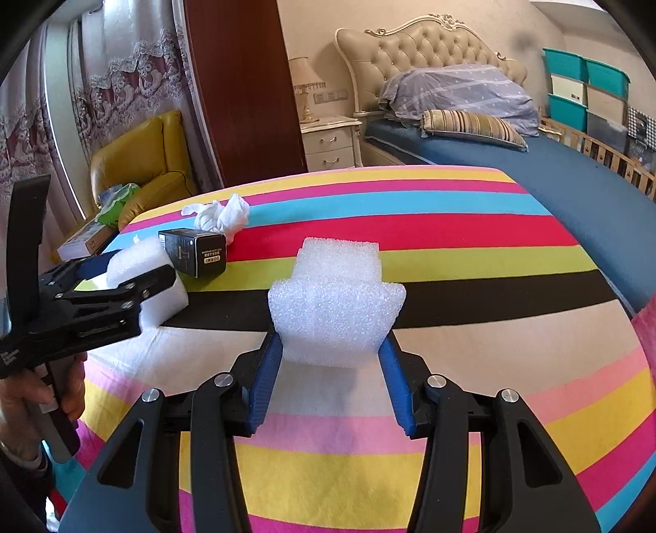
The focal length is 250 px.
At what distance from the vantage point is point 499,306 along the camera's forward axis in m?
0.159

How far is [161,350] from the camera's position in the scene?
171mm

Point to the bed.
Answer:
(574, 184)

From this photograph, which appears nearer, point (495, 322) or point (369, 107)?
point (495, 322)

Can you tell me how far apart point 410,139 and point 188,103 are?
1458mm

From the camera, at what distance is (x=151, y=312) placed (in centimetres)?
17.6

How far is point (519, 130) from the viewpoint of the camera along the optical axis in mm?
1185

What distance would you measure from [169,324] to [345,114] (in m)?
1.953

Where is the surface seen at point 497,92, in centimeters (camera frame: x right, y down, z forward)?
(113.4, -121.4, 110.7)

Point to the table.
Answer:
(547, 355)

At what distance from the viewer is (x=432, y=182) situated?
1.078ft

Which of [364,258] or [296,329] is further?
[364,258]

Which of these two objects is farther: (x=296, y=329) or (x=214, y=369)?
(x=214, y=369)

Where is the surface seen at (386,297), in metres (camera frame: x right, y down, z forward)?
(0.021, 0.011, 0.094)

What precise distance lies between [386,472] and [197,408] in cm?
9.9

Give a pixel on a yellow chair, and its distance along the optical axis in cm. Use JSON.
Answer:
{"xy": [139, 163], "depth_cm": 116.0}

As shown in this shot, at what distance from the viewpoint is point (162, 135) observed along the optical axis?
46.17 inches

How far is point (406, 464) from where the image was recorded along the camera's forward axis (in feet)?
0.316

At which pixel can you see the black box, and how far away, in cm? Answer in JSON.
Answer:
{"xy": [197, 250], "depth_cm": 19.7}

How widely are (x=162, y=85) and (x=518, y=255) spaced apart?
6.832 feet

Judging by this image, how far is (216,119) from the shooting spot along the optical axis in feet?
1.898
